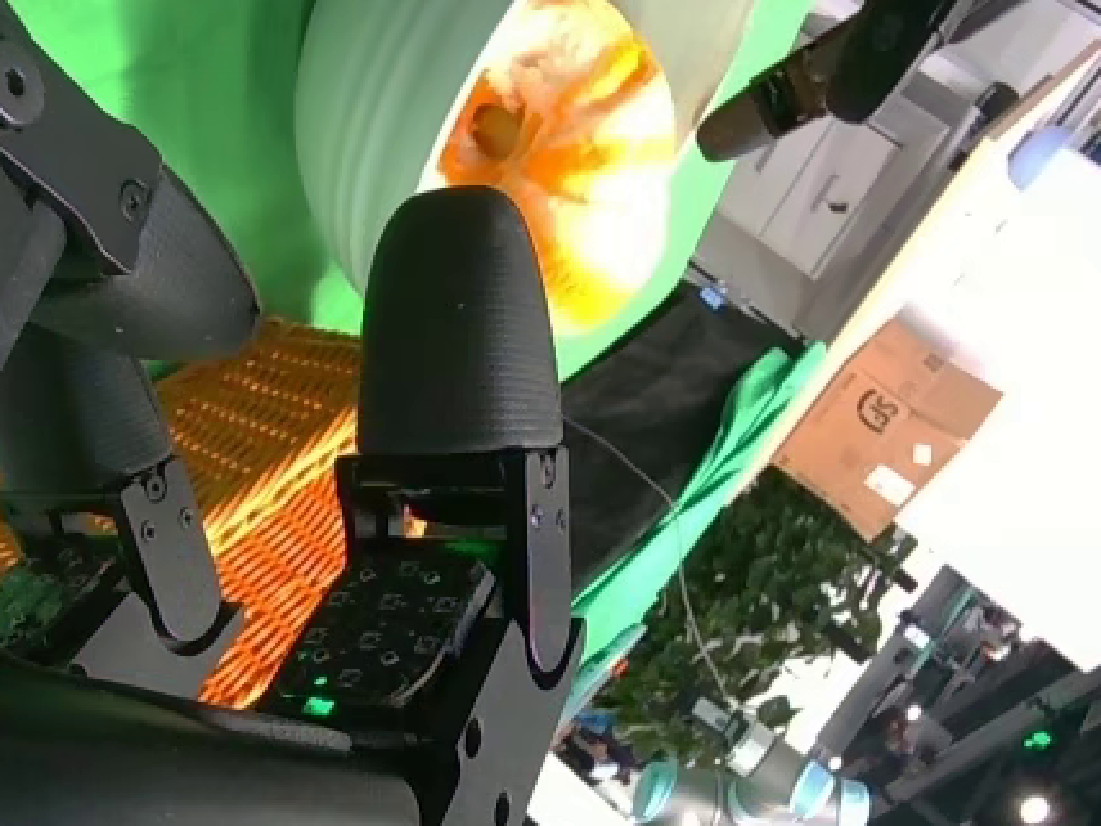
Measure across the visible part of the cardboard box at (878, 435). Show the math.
True span ≈ 40.0 cm
Opposite edges: (827, 500), (943, 356)
Apparent span = √((943 - 827)² + (500 - 356)²) = 185 px
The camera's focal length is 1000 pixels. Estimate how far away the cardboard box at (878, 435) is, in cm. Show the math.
Depth = focal length × true span / apparent span = 1000 × 40.0 / 185 = 216.2 cm
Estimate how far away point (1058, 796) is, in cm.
453.4
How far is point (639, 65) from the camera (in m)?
0.35
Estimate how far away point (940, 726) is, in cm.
478.8
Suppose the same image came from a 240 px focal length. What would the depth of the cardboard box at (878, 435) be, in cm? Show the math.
Depth = focal length × true span / apparent span = 240 × 40.0 / 185 = 51.9 cm
